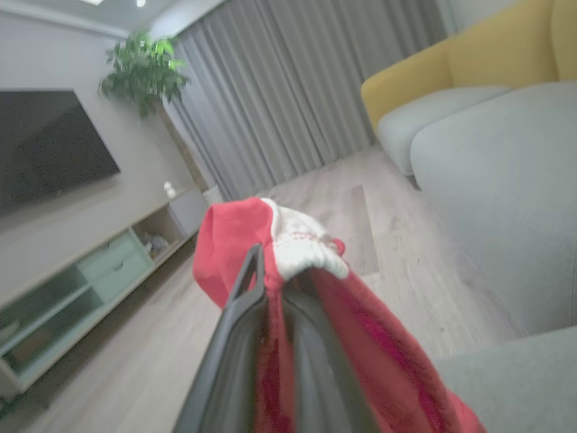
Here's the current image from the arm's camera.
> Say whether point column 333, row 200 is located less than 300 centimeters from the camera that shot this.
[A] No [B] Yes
[B] Yes
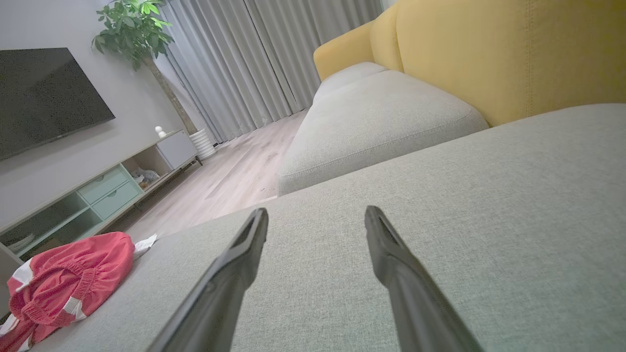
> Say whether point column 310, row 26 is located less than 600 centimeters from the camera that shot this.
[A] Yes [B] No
[A] Yes
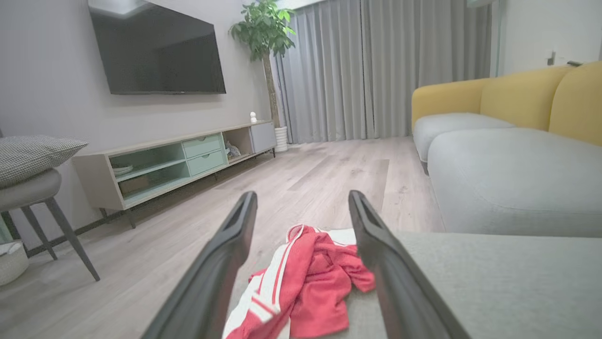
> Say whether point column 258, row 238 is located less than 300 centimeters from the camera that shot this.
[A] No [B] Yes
[B] Yes
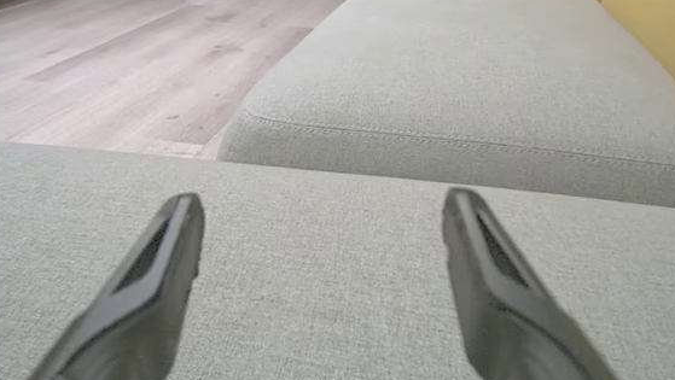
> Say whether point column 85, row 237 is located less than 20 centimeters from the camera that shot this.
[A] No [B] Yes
[A] No
